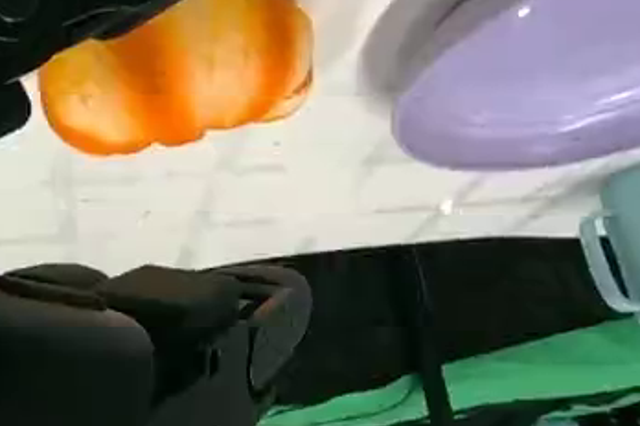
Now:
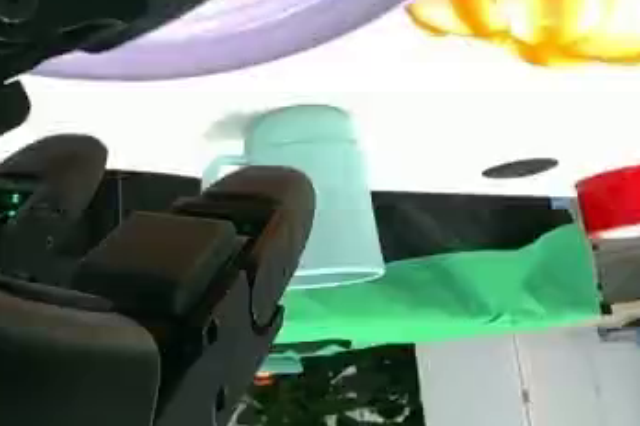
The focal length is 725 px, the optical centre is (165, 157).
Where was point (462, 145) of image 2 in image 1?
out of view
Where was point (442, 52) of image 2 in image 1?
out of view
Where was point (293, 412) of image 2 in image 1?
out of view
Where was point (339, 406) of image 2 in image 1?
out of view
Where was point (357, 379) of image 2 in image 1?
out of view
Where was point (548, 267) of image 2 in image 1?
out of view
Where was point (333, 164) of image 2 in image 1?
out of view
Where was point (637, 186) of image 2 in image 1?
out of view
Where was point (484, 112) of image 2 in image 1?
out of view
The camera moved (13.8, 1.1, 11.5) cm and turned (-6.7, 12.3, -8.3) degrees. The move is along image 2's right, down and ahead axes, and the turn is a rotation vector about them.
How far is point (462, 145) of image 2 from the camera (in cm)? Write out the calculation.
In image 1: out of view, so can't triangulate
Depth by eye ≈ 48.9 cm
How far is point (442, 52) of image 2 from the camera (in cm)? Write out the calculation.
In image 1: out of view, so can't triangulate
Depth by eye ≈ 33.7 cm
